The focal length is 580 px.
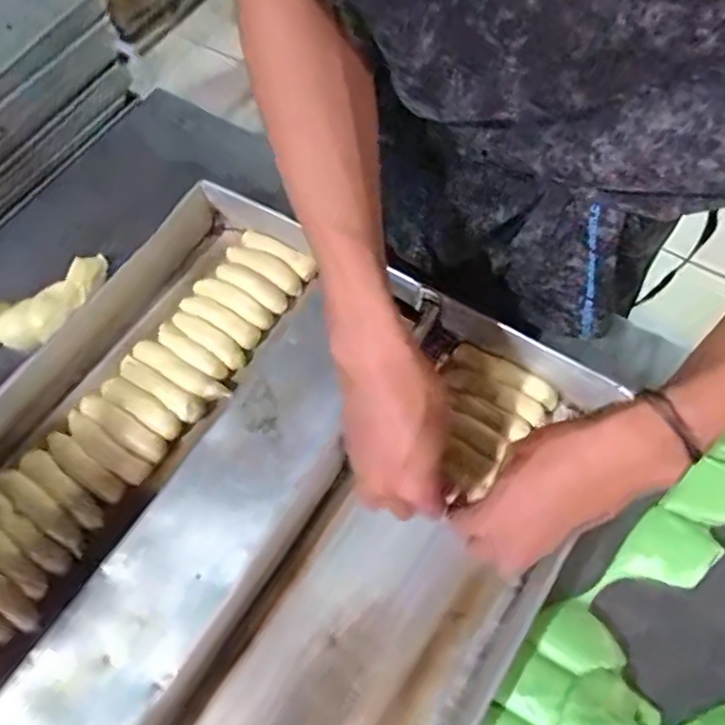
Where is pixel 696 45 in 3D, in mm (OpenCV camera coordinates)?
(141, -134, 244)

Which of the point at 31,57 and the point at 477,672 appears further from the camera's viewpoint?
the point at 31,57

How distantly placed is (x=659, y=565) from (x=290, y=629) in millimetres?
284

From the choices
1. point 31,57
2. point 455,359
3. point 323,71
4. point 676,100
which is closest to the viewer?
point 676,100

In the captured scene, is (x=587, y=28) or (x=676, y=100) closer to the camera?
(x=587, y=28)

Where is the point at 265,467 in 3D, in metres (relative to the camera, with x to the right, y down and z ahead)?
(-0.073, 0.079, 0.437)

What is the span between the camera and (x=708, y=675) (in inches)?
16.22

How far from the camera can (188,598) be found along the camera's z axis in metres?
0.40

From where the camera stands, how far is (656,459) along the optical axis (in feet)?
1.08

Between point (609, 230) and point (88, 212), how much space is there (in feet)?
1.78

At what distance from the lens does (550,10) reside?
10.42 inches

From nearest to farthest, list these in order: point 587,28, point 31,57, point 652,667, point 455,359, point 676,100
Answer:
1. point 587,28
2. point 676,100
3. point 652,667
4. point 455,359
5. point 31,57

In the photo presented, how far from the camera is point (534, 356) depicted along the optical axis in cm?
50.0

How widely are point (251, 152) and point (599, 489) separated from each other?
0.54 metres

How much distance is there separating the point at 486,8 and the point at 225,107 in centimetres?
178.1

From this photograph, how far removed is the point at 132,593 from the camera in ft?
1.34

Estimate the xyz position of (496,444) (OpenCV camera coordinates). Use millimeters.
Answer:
(109, 67, 472)

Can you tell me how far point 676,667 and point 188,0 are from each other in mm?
2360

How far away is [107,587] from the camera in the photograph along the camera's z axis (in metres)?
0.41

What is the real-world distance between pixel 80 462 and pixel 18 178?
369 mm

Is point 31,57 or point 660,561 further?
point 31,57

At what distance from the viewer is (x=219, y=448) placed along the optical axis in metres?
0.44

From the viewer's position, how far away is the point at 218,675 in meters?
0.43
